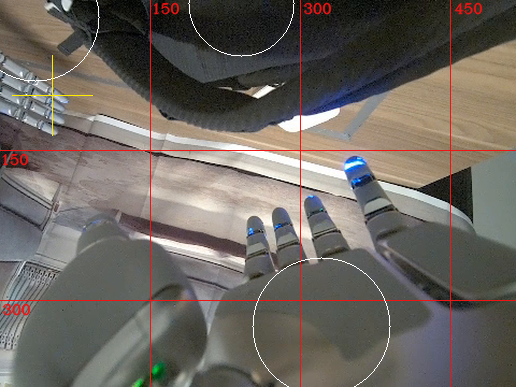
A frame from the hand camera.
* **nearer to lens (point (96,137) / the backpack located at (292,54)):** The backpack located at (292,54).
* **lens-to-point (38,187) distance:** 58cm.
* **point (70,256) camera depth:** 57cm.
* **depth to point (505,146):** 40cm.
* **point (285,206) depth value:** 60cm.
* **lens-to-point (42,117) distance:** 39cm.
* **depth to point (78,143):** 62cm.
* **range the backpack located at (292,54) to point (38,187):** 72cm.
